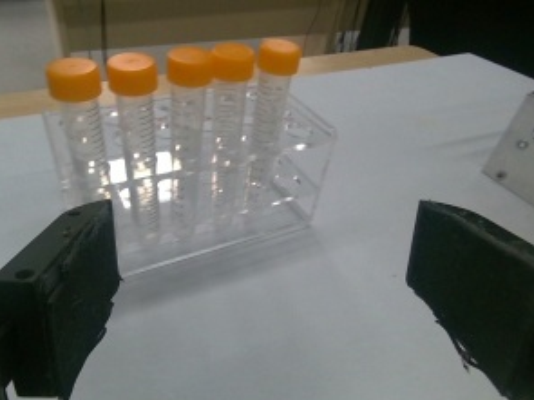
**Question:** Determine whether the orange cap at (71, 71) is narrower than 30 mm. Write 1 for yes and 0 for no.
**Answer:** 1

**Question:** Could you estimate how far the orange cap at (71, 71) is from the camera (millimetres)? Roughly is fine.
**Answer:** 153

